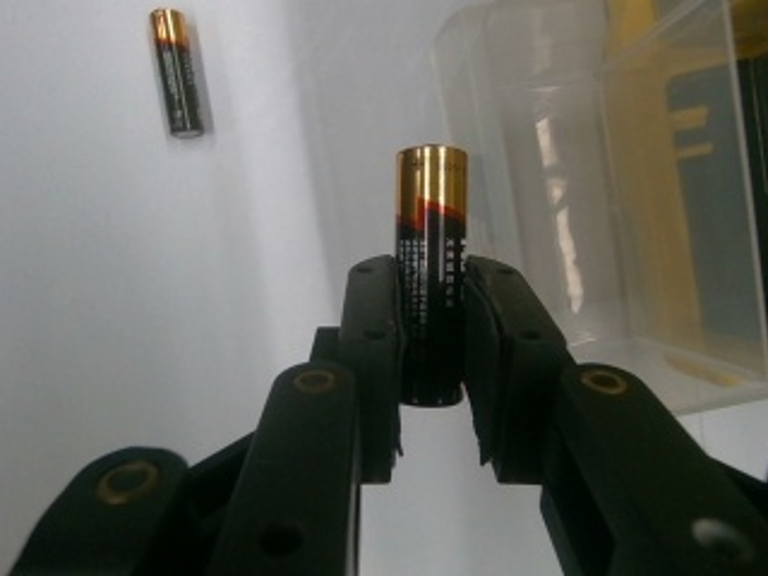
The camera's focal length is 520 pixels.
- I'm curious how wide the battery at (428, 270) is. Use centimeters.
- Best guess: 1.2cm.
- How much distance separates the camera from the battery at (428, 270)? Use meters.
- 0.102m from the camera.
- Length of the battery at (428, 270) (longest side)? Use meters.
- Around 0.051m, longest side.
